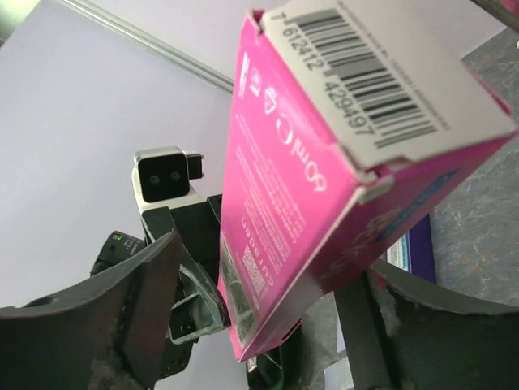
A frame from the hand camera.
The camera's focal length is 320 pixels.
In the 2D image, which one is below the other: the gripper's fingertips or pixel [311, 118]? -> The gripper's fingertips
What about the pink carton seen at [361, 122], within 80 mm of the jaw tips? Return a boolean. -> False
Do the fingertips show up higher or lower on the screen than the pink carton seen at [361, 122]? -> Lower
